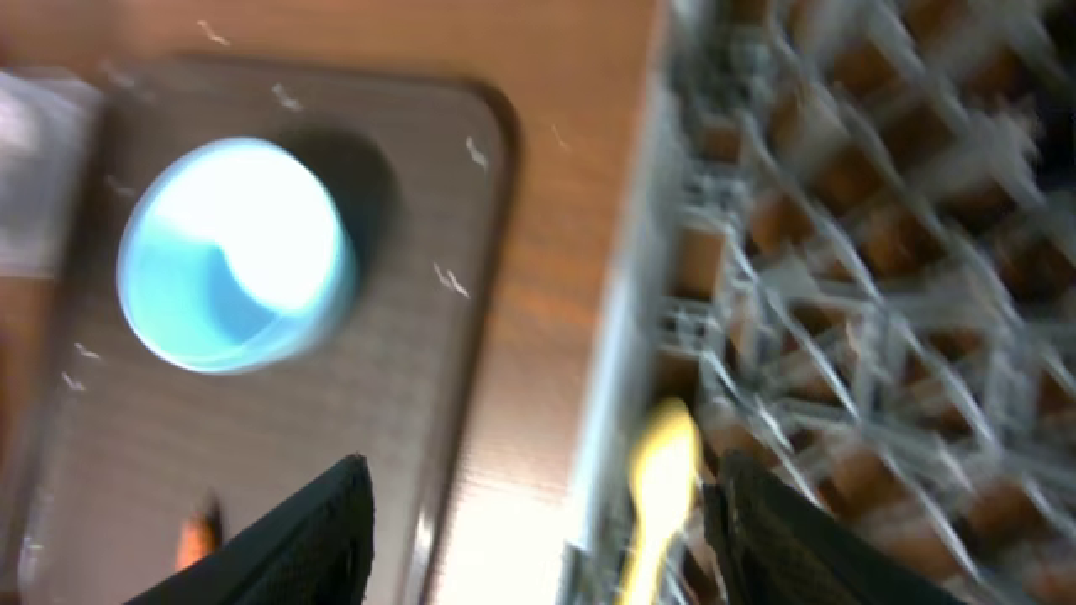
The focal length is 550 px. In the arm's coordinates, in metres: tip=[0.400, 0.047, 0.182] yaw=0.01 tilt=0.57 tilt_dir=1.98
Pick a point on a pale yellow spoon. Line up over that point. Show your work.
Pale yellow spoon: at (666, 452)
Going straight down, the gripper lands at: (599, 429)
Gap right in the image ~ 0.022 m
Gap up in the image ~ -0.016 m
Image right, in the arm's axes = (cos(yaw), sin(yaw)) = (cos(0.01), sin(0.01)) = (1.000, 0.010)
Image up, in the arm's axes = (-sin(yaw), cos(yaw)) = (-0.010, 1.000)
Move = gap right * image right + gap up * image up = 0.022 * (1.000, 0.010) + (-0.016) * (-0.010, 1.000) = (0.022, -0.016) m
Target = tip + move = (0.400, 0.047) + (0.022, -0.016) = (0.422, 0.031) m
Length of the move = sqrt(0.022**2 + (-0.016)**2) = 0.027 m
Lined up already (within 0.02 m)? 0.027 >= 0.02, so no
